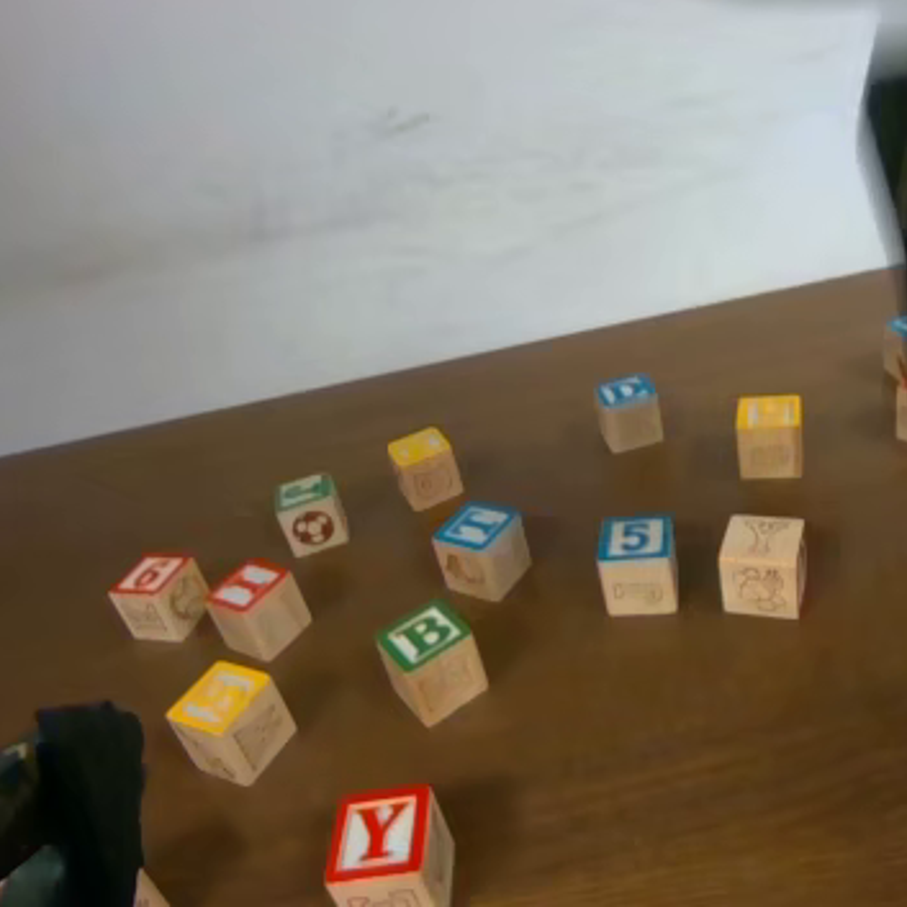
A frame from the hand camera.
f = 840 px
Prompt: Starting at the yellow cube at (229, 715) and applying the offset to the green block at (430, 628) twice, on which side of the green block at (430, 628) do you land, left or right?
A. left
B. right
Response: B

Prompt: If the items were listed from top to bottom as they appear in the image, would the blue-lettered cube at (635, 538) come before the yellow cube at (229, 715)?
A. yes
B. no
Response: A

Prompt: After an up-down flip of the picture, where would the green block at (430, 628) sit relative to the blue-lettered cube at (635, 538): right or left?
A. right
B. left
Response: B

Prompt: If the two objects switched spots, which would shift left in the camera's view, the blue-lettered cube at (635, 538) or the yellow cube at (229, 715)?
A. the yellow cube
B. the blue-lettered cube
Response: B

